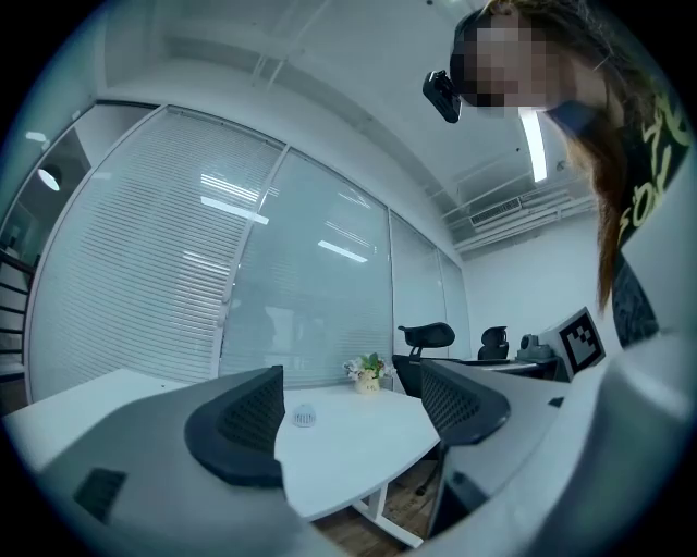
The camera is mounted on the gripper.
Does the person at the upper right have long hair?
Yes, their long hair hangs down past the shoulder.

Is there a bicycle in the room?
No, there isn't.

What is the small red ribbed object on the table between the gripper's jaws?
The small ribbed object between the jaws isn't red; it is a pale whitish-grey.

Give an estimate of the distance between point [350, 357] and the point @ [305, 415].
about 0.511 meters

